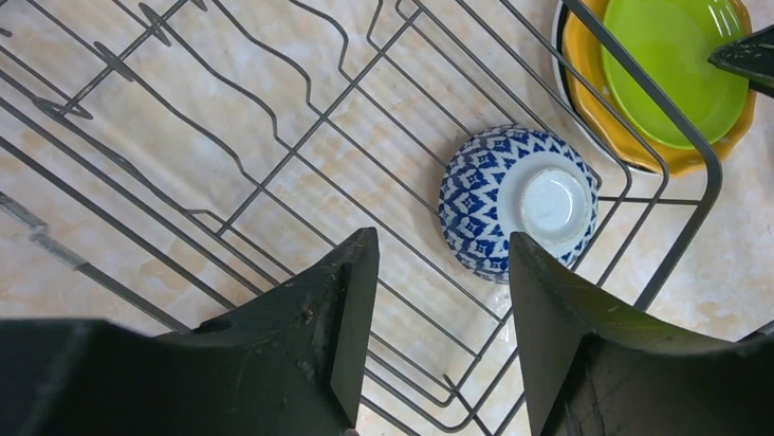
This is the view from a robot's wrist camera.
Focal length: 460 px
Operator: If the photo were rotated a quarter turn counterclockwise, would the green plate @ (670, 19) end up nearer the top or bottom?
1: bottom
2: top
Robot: 2: top
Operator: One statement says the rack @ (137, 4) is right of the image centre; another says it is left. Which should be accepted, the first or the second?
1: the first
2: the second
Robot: 2: the second
